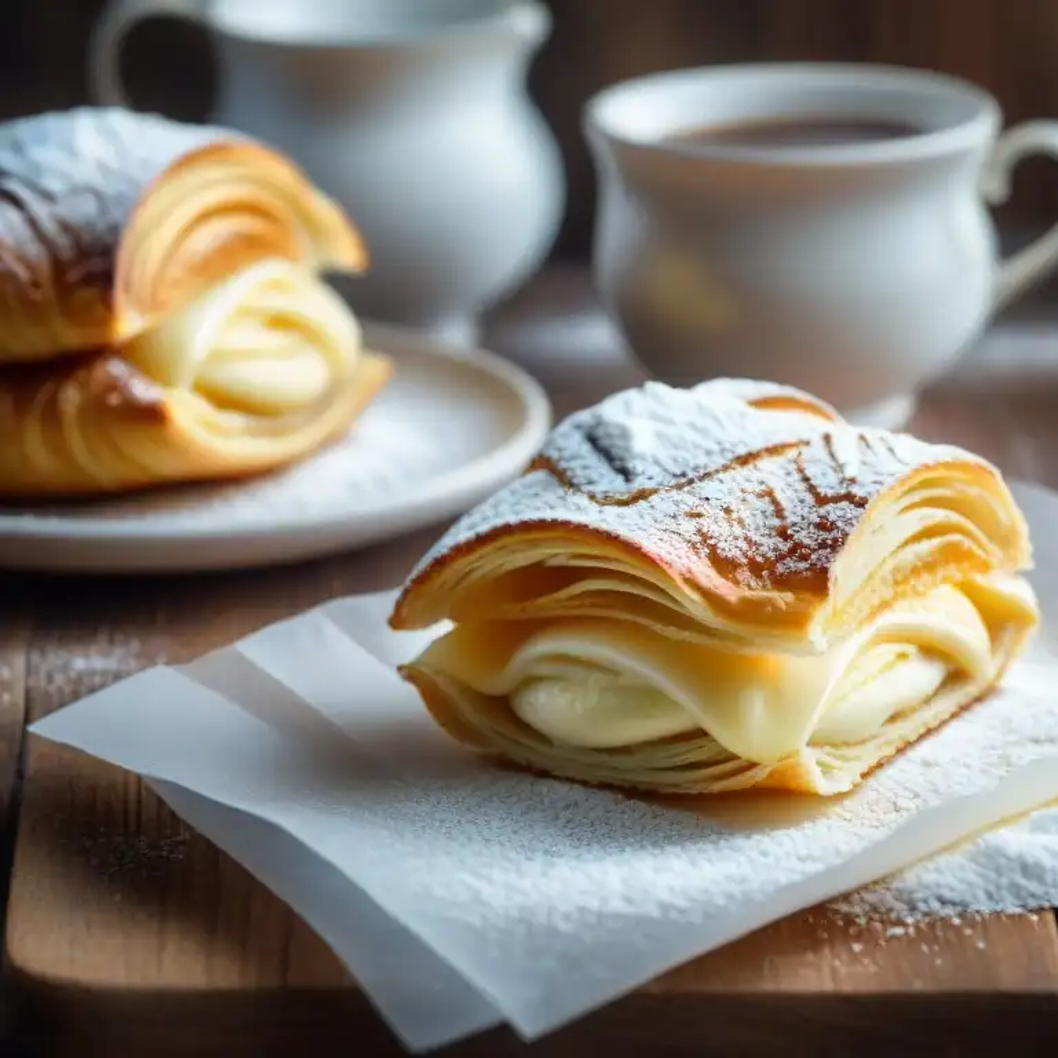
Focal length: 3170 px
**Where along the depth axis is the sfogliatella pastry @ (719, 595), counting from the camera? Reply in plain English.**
Close to 0.481 m.

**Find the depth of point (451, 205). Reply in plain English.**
It's roughly 0.689 m from the lens.

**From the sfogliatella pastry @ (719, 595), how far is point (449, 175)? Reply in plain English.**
Around 0.231 m, point to point.

